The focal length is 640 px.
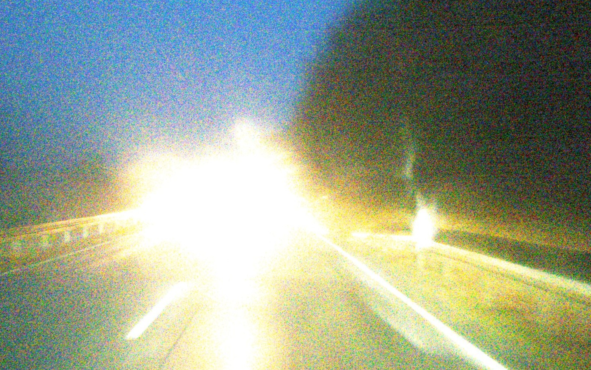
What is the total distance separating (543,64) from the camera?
56.7 feet

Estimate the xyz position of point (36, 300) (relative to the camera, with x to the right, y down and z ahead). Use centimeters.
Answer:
(-361, 154, 892)

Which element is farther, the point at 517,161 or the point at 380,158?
the point at 380,158

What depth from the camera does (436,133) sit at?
30.1 meters

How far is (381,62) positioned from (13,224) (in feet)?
63.8

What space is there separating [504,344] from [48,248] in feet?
45.3

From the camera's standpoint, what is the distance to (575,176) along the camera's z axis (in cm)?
1190

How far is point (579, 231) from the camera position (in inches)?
390

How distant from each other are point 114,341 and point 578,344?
4.80 m

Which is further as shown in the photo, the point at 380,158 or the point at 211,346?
the point at 380,158

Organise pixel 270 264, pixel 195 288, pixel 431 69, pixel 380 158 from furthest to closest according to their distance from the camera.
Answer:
1. pixel 380 158
2. pixel 431 69
3. pixel 270 264
4. pixel 195 288

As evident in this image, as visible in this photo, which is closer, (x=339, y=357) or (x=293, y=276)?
(x=339, y=357)

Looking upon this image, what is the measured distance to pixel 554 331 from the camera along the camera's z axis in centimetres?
745

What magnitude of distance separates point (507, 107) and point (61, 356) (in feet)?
51.6

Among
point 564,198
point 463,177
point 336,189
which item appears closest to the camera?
point 564,198

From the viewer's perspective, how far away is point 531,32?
16326 mm

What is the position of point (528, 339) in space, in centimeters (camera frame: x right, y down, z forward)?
(252, 159, 697)

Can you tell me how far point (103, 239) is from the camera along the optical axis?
68.1 ft

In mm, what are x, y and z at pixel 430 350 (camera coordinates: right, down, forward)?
(1370, 1599, 6529)

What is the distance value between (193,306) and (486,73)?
16.4 m

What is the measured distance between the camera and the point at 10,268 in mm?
12805

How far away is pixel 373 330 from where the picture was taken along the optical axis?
7367 millimetres

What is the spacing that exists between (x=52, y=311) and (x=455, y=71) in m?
19.2
